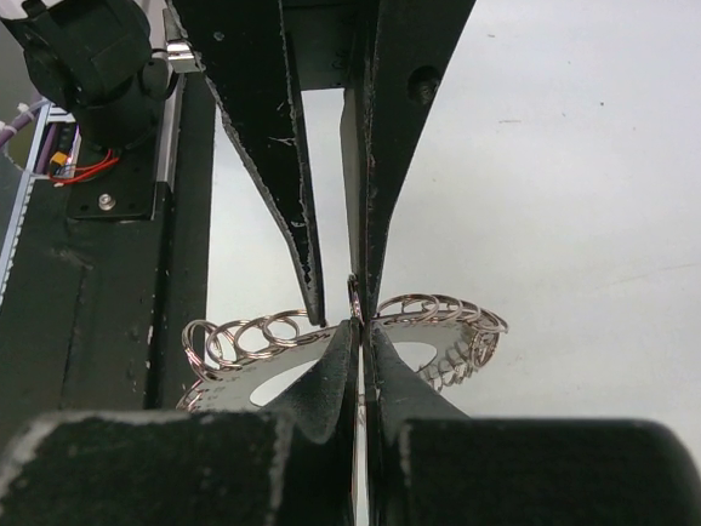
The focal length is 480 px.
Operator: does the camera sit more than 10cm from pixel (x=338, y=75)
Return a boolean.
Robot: True
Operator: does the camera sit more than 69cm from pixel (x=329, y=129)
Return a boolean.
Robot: False
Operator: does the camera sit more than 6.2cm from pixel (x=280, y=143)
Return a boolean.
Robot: True
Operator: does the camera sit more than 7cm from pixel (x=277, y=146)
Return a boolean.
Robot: True
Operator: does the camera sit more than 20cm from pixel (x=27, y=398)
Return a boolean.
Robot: True
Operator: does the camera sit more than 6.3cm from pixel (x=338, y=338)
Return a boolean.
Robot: True
